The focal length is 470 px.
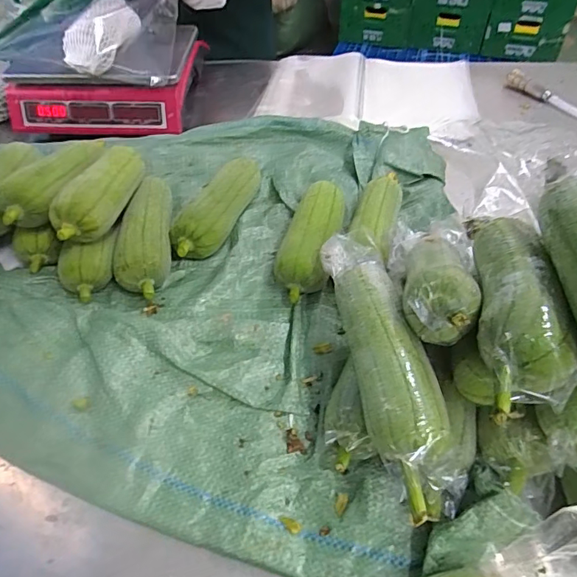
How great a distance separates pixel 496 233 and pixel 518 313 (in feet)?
0.38

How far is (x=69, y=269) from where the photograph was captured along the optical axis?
552 millimetres

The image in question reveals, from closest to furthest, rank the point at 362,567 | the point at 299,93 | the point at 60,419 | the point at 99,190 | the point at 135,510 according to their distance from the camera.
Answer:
the point at 362,567 → the point at 135,510 → the point at 60,419 → the point at 99,190 → the point at 299,93

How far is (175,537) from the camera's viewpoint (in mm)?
403

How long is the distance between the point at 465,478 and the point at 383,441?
0.282 feet

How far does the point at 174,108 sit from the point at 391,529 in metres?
0.71

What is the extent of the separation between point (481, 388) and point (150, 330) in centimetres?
33.8

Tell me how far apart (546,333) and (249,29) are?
1166 millimetres

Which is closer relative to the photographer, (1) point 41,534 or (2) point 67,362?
(1) point 41,534

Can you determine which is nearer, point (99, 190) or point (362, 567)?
point (362, 567)

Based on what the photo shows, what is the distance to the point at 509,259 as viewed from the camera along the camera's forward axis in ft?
1.24

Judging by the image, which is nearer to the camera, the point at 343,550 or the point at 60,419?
the point at 343,550

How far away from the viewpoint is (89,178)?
557 mm

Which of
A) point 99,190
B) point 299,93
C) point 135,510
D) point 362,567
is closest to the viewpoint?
point 362,567

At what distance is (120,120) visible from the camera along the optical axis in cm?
80.5

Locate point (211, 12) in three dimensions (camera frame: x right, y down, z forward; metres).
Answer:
(-0.158, -0.565, 0.960)

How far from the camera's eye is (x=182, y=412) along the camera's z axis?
47.9cm

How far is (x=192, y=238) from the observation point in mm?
590

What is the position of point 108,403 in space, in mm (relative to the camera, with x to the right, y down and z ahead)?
(-184, 118, 480)

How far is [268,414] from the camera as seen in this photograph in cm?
47.2

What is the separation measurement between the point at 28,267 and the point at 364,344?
443 mm

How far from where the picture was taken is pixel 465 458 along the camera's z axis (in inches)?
15.17

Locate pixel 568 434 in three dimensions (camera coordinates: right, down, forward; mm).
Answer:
(205, 107, 343)
